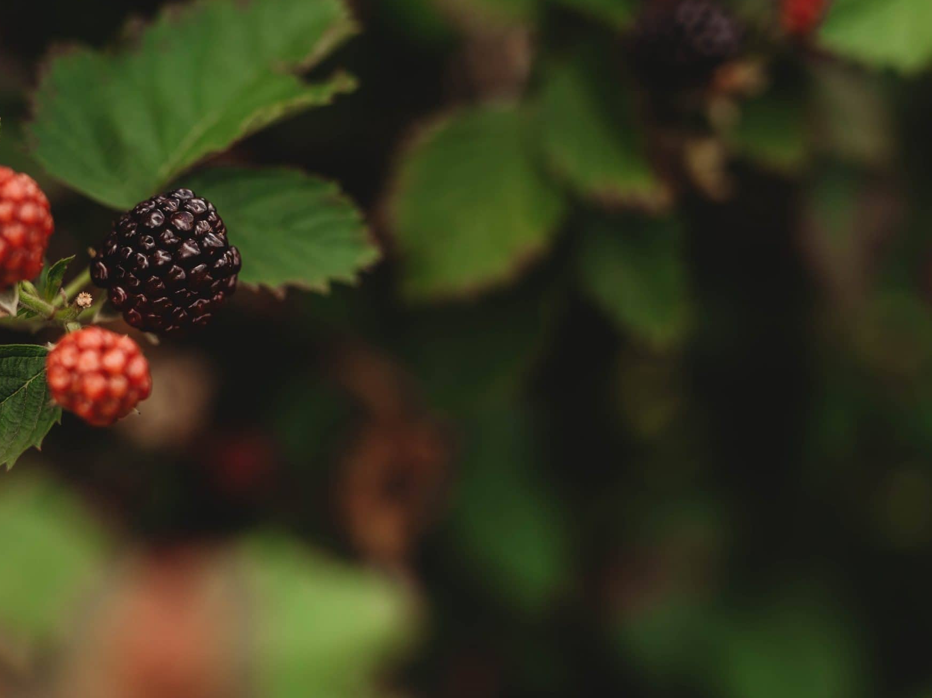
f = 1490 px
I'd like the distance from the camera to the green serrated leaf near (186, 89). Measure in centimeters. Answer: The depth is 25.1 centimeters.
